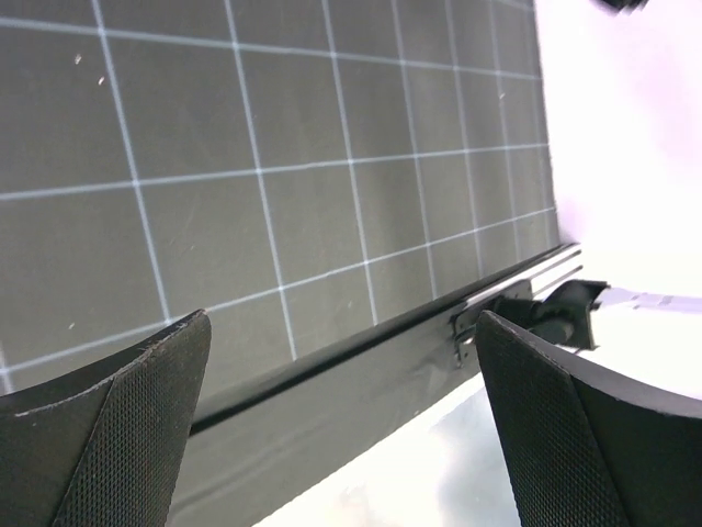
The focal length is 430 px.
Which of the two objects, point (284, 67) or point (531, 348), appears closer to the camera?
point (531, 348)

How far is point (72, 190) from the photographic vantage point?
0.293 m

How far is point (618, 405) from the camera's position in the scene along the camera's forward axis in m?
0.073

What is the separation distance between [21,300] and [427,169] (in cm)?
42.3

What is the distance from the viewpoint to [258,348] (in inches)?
15.23

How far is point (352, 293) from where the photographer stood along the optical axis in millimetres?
457

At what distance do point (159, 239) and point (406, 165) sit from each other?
0.959 feet

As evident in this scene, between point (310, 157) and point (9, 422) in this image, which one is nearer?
point (9, 422)

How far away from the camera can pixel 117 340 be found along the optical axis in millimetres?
313

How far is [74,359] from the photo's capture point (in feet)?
0.969

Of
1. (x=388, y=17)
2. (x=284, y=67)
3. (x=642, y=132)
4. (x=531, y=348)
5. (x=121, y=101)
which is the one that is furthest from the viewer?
(x=642, y=132)

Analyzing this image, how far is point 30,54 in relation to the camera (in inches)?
10.92

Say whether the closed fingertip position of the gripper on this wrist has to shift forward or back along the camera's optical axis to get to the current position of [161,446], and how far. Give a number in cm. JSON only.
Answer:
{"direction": "back", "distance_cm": 4.1}

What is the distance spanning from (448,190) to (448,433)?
1.030 feet

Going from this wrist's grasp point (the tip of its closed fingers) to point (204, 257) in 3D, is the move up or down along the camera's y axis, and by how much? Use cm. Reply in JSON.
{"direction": "up", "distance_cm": 2.5}

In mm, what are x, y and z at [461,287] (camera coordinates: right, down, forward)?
(146, 28, 579)

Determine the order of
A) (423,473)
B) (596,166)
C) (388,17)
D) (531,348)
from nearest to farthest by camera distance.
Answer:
1. (531,348)
2. (388,17)
3. (423,473)
4. (596,166)

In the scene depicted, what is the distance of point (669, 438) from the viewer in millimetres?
61

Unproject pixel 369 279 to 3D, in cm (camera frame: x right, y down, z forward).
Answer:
(1.9, 1.5, 47.2)

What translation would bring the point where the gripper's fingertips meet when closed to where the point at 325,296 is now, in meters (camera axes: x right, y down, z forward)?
(-0.024, 0.013, 0.284)

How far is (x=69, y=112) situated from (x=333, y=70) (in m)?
0.246

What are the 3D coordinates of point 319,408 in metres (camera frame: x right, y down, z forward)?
(-0.032, 0.142, 0.427)

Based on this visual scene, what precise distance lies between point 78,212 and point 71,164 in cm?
3.3

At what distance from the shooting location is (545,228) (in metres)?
0.731

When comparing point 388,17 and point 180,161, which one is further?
point 388,17

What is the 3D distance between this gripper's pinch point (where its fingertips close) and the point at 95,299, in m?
0.236

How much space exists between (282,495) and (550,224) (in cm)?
60.3
